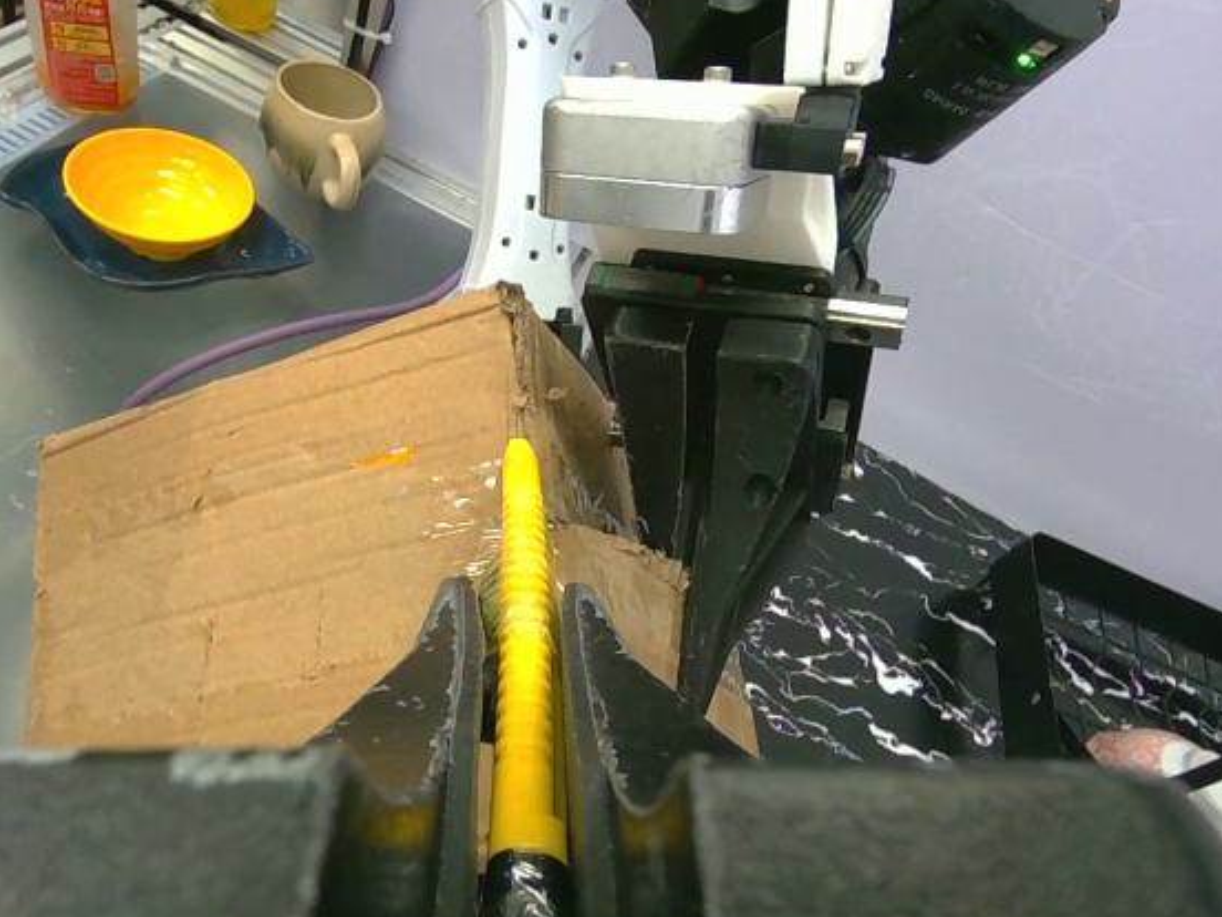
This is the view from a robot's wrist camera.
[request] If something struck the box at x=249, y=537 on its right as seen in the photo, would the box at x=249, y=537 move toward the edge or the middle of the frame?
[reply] the edge
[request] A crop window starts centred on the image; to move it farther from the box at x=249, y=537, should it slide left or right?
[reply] right
